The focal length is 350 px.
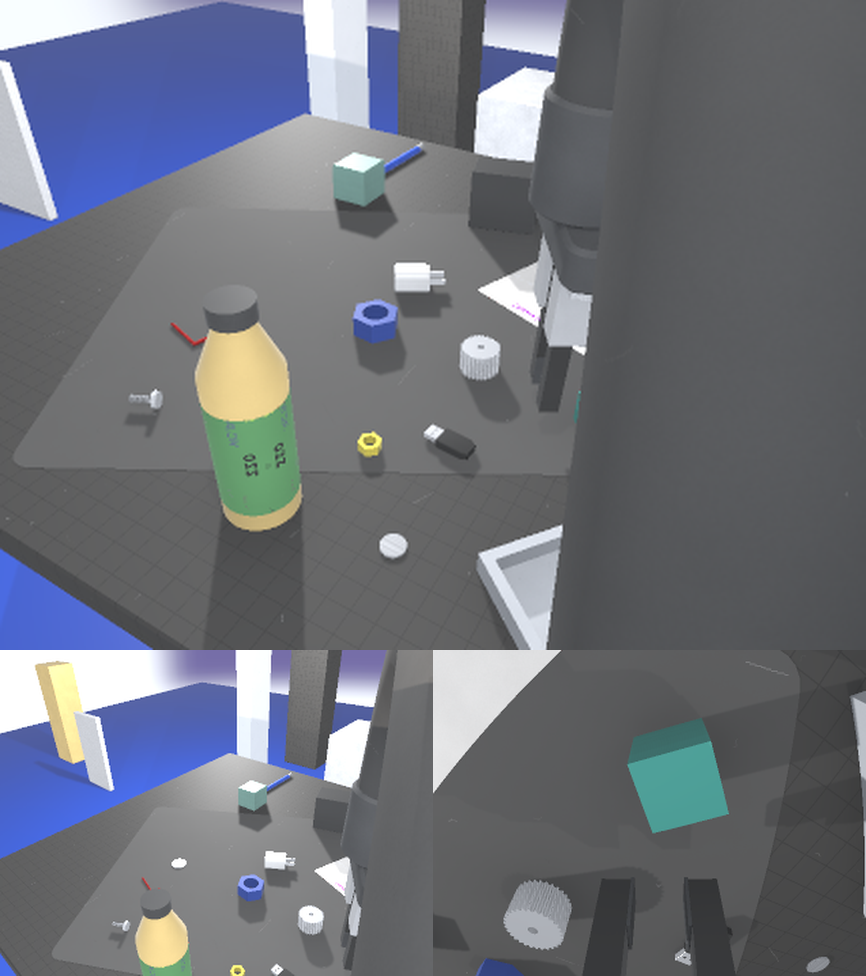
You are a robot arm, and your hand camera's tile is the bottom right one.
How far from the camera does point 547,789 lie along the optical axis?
0.158 meters

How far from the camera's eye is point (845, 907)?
0.642 feet

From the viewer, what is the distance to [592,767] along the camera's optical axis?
15.1cm

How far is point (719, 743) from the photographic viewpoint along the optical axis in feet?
0.471

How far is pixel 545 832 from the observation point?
0.560ft

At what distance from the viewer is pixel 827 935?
0.210 metres

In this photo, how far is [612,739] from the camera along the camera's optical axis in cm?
14.4

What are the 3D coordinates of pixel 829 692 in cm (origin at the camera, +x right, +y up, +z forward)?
(7.8, 5.0, 12.9)

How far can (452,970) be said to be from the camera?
0.255 meters

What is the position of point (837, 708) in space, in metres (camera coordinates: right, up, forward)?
(0.083, 0.044, 0.133)

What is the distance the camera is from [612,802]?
0.525 ft
